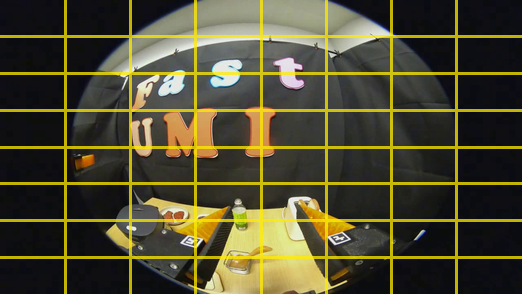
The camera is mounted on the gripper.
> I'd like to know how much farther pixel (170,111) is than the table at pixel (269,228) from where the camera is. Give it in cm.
10.1 centimeters.
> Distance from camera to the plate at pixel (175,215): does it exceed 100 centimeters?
No.
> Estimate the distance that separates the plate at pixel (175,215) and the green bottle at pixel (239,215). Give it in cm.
45.8 centimeters.
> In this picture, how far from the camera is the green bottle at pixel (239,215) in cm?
49.3 centimeters.
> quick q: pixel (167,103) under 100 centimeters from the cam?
Yes.
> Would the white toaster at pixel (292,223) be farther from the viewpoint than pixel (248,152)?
No.
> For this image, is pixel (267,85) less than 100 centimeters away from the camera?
Yes.
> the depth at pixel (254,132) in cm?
70.1 centimeters.
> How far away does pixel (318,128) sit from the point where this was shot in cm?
71.0 centimeters.
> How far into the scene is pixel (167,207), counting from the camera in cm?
62.1 centimeters.
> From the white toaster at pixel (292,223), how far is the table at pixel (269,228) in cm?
15.9 centimeters.
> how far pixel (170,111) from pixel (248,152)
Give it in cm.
58.9 centimeters.
